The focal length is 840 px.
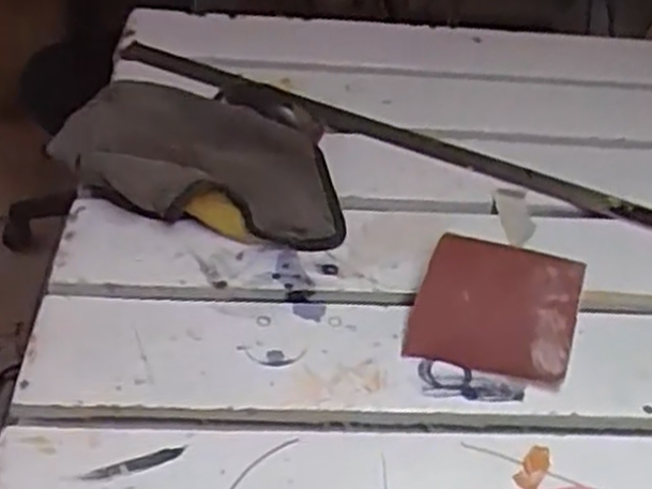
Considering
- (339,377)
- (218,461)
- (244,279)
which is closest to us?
(218,461)

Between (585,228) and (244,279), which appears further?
(585,228)

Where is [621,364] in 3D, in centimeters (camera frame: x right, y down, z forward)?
(18.8, 7.6, 53.0)

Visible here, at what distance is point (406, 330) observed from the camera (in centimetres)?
53.8

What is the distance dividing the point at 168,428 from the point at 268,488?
71 millimetres

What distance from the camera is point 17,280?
5.688ft

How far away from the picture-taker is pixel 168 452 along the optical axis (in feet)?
1.52

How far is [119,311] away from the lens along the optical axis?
0.54 metres

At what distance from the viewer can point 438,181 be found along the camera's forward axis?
661 mm

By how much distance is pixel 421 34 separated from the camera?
2.767 feet

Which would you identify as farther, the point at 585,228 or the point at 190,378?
the point at 585,228

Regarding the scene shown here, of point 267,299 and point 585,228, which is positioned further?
point 585,228

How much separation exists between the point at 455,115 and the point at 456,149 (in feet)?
0.19

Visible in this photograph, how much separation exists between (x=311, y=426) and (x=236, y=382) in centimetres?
5.2

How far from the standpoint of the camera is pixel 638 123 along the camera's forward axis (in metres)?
0.73

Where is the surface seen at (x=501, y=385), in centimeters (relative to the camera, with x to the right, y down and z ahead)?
(10.7, 8.6, 51.0)

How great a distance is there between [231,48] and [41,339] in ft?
1.25

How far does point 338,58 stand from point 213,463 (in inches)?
18.02

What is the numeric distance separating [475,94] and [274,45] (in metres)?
0.20

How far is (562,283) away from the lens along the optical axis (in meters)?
0.53

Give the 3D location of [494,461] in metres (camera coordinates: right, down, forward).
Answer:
(0.095, 0.123, 0.471)

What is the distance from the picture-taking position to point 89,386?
488 mm

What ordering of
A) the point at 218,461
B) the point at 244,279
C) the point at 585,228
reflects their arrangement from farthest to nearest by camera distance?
the point at 585,228 > the point at 244,279 > the point at 218,461
